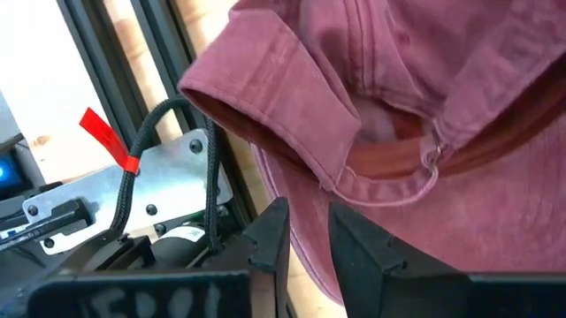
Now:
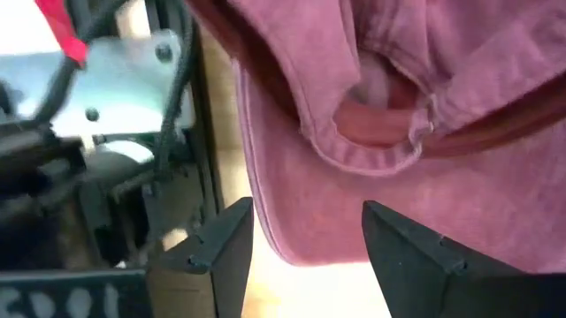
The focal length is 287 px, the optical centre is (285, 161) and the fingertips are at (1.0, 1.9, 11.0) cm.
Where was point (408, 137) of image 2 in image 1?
[421, 163]
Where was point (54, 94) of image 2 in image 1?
[123, 203]
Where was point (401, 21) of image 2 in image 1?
[382, 69]
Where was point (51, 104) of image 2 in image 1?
[123, 213]
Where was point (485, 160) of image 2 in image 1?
[504, 166]
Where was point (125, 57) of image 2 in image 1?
[167, 158]
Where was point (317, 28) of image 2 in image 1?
[308, 102]
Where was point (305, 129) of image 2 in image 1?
[324, 183]
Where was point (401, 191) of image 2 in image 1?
[433, 213]
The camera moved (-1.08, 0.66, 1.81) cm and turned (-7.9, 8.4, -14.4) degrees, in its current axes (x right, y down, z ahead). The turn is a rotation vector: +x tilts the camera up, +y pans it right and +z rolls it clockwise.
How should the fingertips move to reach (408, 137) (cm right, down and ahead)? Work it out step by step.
Match in image 1: (421, 163)
Lens distortion: small
With the camera's turn undone = (421, 163) rotated by (7.9, -8.4, 14.4) degrees = (373, 152)
Shift in x = 373 - 408 = -35 px
Pixels from centre = 373 - 285 = 88 px
Depth = (focal length · move right - pixels from centre · move ahead) / shift = (287 · (-1.08) - 88 · 1.81) / (-35) = (-309.96 - 159.28) / (-35) = -469.24 / (-35) = 13.4 cm
Right of the camera = (x - centre x) · depth / focal length = (408 - 285) · 13.4 / 287 = 5.7 cm
Down from the camera = (y - centre y) · depth / focal length = (137 - 161) · 13.4 / 287 = -1.1 cm
From the fingertips = (right, down, depth) - fingertips = (5.7, -1.1, 13.4) - (1.0, 1.9, 11.0) = (4.7, -3.0, 2.4) cm
Would closing now pinch that exact spot? no
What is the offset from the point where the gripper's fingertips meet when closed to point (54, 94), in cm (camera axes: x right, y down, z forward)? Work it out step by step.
Match in image 1: (123, 203)
Lens distortion: small
With the camera's turn undone = (123, 203) rotated by (7.9, -8.4, 14.4) degrees = (62, 114)
Shift in y = 114 - 94 = 20 px
Pixels from centre = 114 - 161 = -47 px
Depth = (focal length · move down - pixels from centre · move ahead) / shift = (287 · 0.66 - (-47) · 1.81) / 20 = (189.42 - (-85.07)) / 20 = 274.49 / 20 = 13.7 cm
Right of the camera ≈ -11.2 cm
Down from the camera ≈ -3.3 cm
From the fingertips = (right, down, depth) - fingertips = (-11.2, -3.3, 13.7) - (1.0, 1.9, 11.0) = (-12.2, -5.2, 2.7) cm
Would closing now pinch that exact spot? no
